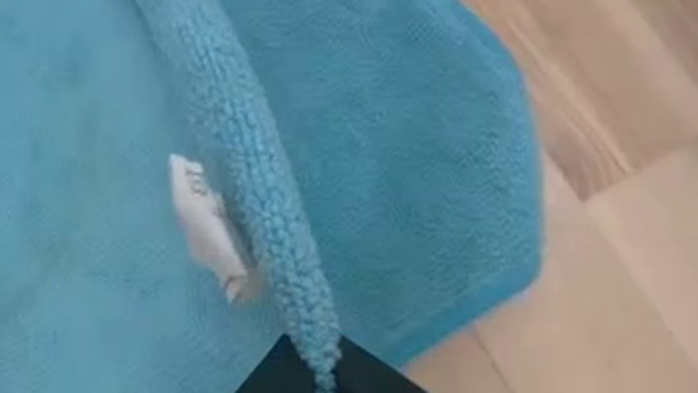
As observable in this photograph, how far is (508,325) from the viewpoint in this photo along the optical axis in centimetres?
18.1

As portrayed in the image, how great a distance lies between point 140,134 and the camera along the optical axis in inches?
7.13

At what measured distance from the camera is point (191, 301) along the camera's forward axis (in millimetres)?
173

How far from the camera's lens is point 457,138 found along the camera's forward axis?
7.34 inches

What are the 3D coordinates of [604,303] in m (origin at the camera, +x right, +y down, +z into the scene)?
(0.068, 0.029, 0.183)

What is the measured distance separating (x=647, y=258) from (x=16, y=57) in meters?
0.193

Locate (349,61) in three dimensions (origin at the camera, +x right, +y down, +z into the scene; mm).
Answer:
(-1, -39, 193)

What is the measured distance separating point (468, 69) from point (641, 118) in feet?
0.163

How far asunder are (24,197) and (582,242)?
162 millimetres

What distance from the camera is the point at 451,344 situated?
180 mm

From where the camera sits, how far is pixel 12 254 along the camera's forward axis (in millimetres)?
180

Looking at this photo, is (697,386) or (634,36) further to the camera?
(634,36)

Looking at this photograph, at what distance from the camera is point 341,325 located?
17.7 centimetres

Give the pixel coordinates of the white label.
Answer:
(205, 226)

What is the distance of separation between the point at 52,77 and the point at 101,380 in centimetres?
9.3

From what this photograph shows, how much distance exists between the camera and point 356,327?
177 millimetres
